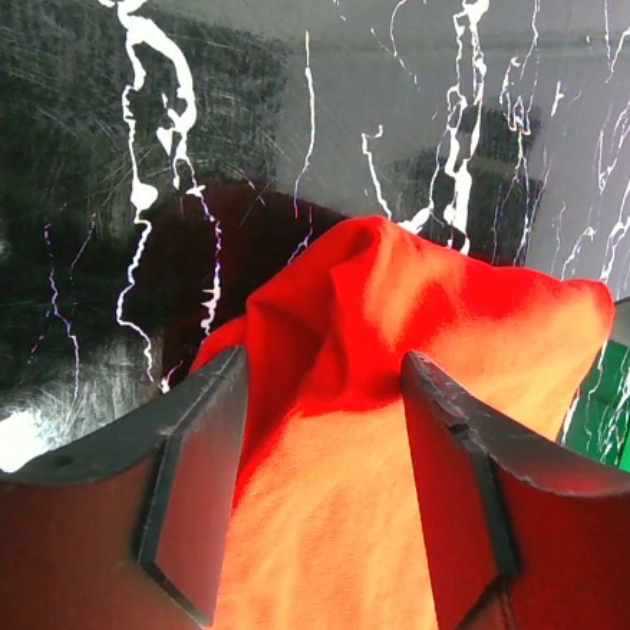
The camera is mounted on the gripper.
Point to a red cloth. <445, 329>
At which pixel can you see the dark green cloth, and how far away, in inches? I don't see a dark green cloth.
